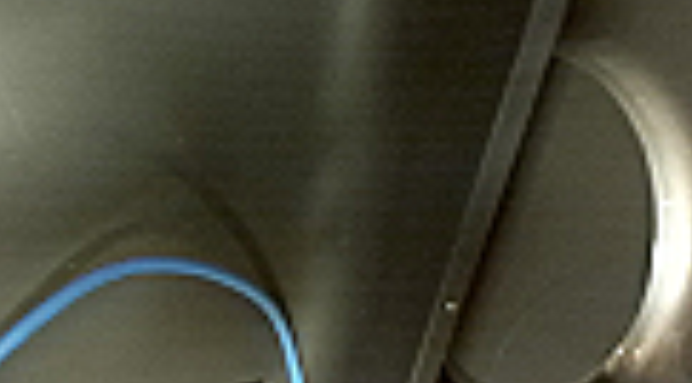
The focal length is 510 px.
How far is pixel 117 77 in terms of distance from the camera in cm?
13.0

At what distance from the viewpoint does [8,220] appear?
0.422 feet

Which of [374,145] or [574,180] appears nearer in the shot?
[574,180]

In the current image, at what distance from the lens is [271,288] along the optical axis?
6.55 inches

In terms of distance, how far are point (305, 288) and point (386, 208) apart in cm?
3.9

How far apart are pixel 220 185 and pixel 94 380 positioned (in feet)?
0.230

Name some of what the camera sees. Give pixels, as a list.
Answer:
- blue cable (180,271)

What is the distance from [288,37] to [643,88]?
0.290ft

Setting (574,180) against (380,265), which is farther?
(380,265)

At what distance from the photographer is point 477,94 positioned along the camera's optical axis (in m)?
0.140

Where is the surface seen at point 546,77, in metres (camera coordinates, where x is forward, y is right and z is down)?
(0.134, 0.051, -0.029)

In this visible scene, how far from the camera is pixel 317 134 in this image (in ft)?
0.507

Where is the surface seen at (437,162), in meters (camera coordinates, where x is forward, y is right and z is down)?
(0.148, 0.026, -0.008)

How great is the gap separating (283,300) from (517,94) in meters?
0.095

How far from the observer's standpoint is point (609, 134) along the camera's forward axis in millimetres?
119

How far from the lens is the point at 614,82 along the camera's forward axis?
0.119 m

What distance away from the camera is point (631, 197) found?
113 millimetres
